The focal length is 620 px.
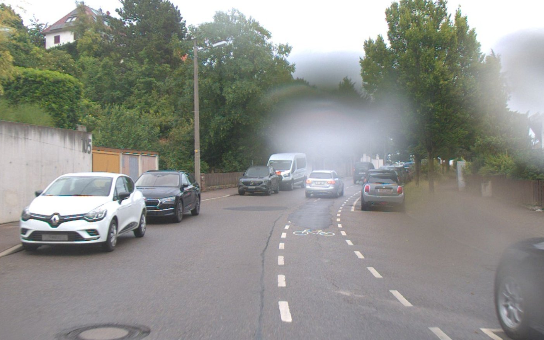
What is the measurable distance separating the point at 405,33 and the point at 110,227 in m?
16.9

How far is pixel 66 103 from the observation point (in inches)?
890

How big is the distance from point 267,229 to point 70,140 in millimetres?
8350

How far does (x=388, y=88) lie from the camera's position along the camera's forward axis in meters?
25.4

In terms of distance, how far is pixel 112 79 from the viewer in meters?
59.8

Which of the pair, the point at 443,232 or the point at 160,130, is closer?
the point at 443,232

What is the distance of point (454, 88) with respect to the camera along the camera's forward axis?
24.8 metres

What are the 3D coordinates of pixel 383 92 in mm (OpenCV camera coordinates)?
(4647, -3090, 26073)

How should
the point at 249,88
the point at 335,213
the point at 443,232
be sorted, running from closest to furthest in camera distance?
the point at 443,232
the point at 335,213
the point at 249,88

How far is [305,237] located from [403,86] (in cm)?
1386

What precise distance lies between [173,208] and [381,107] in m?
13.9

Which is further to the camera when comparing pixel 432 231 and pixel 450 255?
pixel 432 231

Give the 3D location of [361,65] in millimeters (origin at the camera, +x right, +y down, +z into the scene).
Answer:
(3947, -4409, 27646)

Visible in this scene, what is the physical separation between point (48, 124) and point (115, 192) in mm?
10017

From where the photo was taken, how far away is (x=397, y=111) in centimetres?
2730

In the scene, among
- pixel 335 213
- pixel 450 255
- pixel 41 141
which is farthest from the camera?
pixel 335 213

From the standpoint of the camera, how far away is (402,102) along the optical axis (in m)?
25.1

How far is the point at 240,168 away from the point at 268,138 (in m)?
3.59

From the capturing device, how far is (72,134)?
75.7 ft

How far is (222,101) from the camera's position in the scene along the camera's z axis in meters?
49.4

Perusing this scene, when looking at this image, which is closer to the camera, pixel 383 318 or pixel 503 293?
pixel 503 293

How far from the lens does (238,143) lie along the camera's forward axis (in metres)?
51.7

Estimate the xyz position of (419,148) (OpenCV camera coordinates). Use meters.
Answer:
(6.59, -0.92, 27.88)
